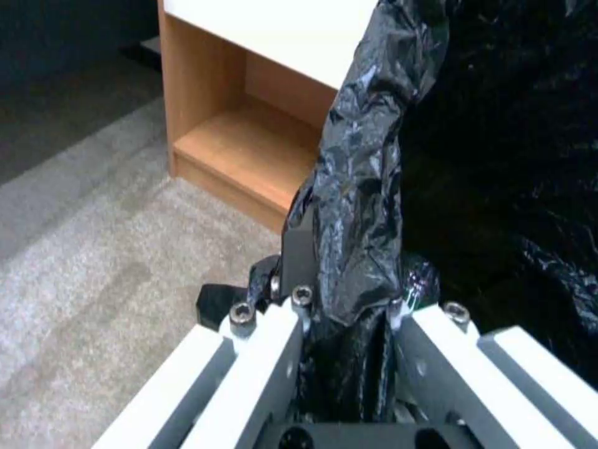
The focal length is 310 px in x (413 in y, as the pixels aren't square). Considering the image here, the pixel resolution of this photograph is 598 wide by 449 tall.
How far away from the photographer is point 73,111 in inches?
30.53

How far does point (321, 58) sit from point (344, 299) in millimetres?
420

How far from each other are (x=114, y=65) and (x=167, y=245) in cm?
65.3

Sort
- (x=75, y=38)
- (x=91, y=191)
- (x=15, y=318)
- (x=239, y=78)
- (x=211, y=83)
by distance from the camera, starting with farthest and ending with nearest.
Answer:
(x=239, y=78), (x=211, y=83), (x=91, y=191), (x=75, y=38), (x=15, y=318)

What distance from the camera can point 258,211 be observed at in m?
0.660

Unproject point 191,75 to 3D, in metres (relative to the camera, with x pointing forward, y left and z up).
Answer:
(0.655, 0.229, 0.238)

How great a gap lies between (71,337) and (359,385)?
0.507 metres

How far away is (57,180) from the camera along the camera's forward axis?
62.5 centimetres

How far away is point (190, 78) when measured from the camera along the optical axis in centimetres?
65.3

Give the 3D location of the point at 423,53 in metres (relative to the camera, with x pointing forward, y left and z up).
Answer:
(0.137, -0.057, 0.058)

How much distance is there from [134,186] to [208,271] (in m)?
0.246

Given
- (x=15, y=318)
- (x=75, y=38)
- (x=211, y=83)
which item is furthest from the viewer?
(x=211, y=83)

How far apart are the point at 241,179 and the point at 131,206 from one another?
0.229 meters

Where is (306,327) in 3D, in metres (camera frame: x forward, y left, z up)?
(0.100, -0.003, -0.026)

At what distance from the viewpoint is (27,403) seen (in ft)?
1.269

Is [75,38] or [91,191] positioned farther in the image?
[91,191]

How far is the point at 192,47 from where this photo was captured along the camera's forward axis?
2.061 ft

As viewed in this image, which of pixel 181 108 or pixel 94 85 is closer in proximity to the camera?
pixel 181 108

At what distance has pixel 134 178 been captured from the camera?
67.6 cm

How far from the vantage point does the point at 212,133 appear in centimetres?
72.5

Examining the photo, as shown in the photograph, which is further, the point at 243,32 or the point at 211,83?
the point at 211,83

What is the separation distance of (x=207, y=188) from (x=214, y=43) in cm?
24.8

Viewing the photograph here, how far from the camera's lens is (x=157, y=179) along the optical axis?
68.8 cm
